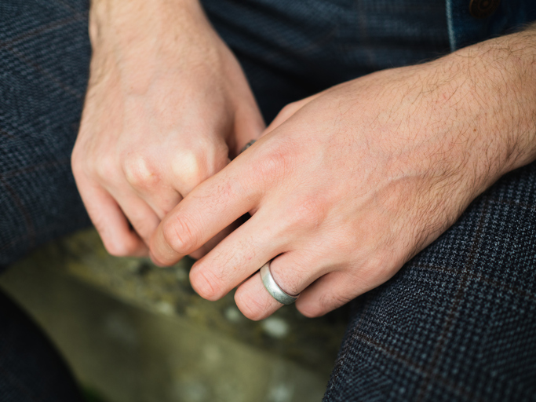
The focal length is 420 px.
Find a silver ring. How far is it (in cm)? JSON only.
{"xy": [275, 286], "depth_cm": 18.7}
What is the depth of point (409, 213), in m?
0.182
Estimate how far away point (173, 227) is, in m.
0.189
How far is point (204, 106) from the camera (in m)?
0.206
